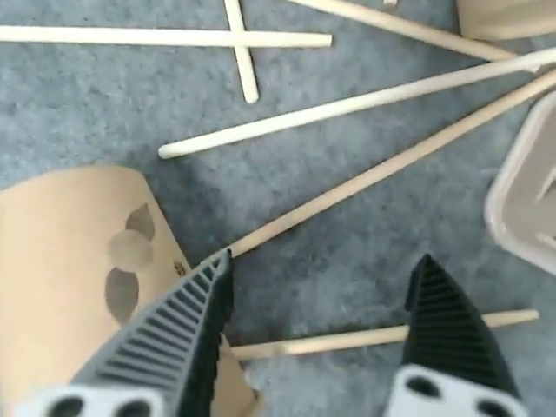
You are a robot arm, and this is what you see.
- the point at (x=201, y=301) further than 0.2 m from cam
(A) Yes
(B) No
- (B) No
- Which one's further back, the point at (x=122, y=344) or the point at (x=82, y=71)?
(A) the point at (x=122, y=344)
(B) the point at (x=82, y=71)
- (B) the point at (x=82, y=71)
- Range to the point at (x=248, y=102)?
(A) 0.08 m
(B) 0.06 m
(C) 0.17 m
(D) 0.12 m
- (C) 0.17 m
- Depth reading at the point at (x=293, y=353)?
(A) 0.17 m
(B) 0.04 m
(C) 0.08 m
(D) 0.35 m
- (A) 0.17 m
